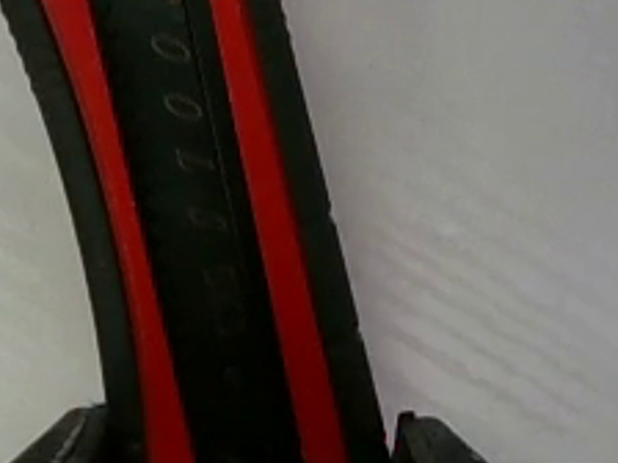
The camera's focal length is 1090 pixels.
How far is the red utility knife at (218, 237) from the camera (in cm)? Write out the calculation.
Physical size ≈ 3.0 cm
Endpoints: (86, 261), (330, 217)
Apparent size = √((330 - 86)² + (261 - 217)²) = 248 px
Distance = focal length × physical size / apparent size = 1090 × 3.0 / 248 = 13.2 cm
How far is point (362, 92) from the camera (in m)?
0.16
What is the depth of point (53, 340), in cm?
16.3
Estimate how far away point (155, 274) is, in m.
0.13
